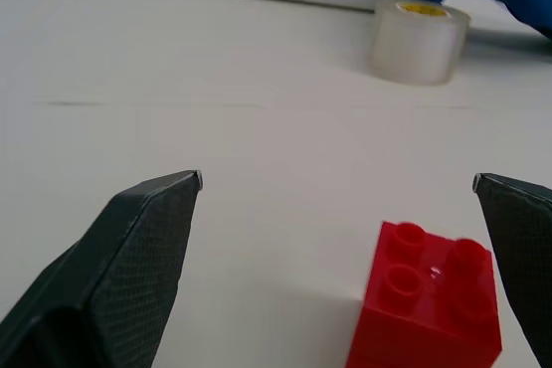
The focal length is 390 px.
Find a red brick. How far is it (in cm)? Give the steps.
Position in the image: (423, 321)
Edge pixels: (363, 303), (500, 339)
Apparent size = √((500 − 363)² + (339 − 303)²) = 142 px
Actual size ≈ 3.2 cm
Depth = focal length × actual size ÷ apparent size = 390 × 3.2 ÷ 142 = 8.8 cm
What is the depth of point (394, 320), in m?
0.093
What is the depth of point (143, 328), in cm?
6.7
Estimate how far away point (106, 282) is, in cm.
5.7
